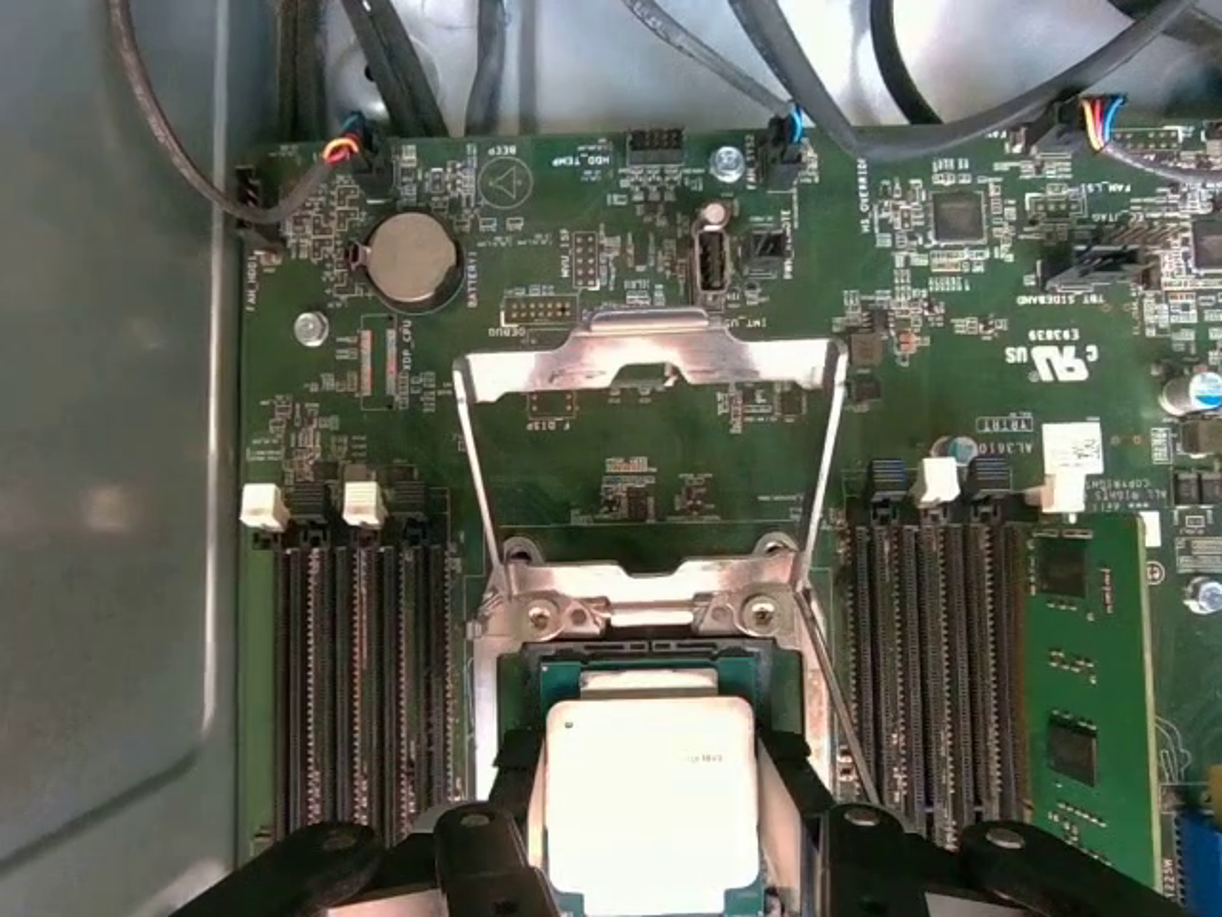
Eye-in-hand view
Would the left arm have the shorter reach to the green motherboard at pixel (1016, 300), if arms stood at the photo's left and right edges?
No.
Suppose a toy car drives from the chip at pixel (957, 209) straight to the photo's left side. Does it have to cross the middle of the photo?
Yes.
